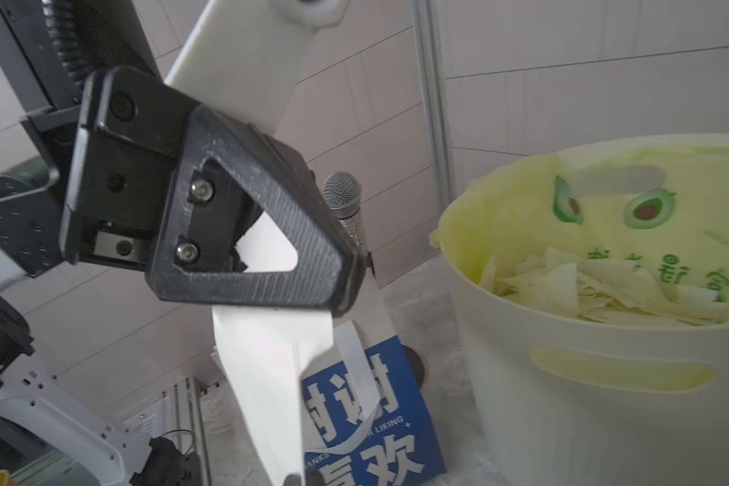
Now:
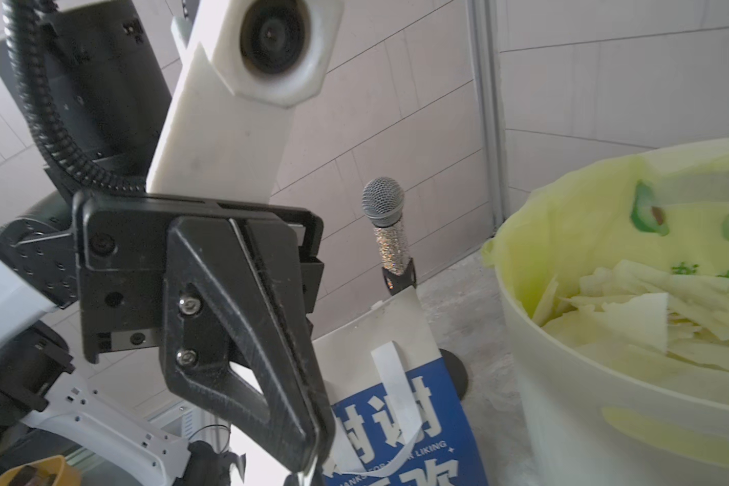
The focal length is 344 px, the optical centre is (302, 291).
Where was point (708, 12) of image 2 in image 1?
[602, 47]
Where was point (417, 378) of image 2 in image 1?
[375, 356]
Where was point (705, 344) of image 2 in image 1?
[615, 312]
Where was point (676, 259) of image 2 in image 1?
[591, 246]
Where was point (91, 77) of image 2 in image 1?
moved
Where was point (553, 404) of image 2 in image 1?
[492, 358]
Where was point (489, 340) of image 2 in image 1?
[443, 336]
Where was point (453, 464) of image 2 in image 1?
[410, 439]
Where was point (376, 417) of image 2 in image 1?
[337, 395]
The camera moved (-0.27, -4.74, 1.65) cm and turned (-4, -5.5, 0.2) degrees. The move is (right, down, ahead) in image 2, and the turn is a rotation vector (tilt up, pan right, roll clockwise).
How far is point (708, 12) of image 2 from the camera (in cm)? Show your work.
Match in image 1: (602, 47)
Lens distortion: small, but non-square pixels can throw off triangulation
Depth by eye ≈ 35.5 cm
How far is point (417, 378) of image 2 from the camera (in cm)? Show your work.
Match in image 1: (375, 356)
Lens distortion: small
With the camera's turn undone = (375, 356) rotated by (4, 5.5, -0.2) degrees = (410, 332)
Disparity in y = 332 − 378 = -46 px
Pixels from centre = 332 − 291 = 41 px
Depth = (focal length × move down − pixels from centre × move ahead) ÷ disparity = (344 × (-4.74) − 41 × 1.65) ÷ (-46) = (-1630.56 − 67.65) ÷ (-46) = -1698.21 ÷ (-46) = 36.9 cm
